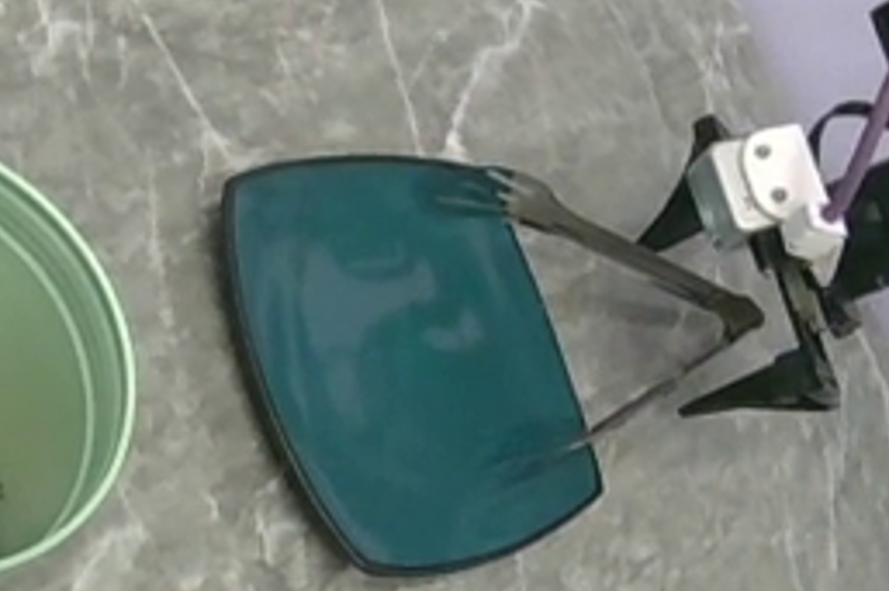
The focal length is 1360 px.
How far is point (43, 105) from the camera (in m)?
0.519
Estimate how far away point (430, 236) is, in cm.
62.1
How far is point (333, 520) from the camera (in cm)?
52.6
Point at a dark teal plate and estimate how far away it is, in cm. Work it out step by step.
Pixel: (389, 316)
Edges: (332, 160), (475, 564)
Size in pixels = sqrt((475 - 332)^2 + (564 - 160)^2) = 429 px
Physical size ≈ 18.5 cm
Depth = focal length * physical size / size in pixels = 1360 * 18.5 / 429 = 58.6 cm
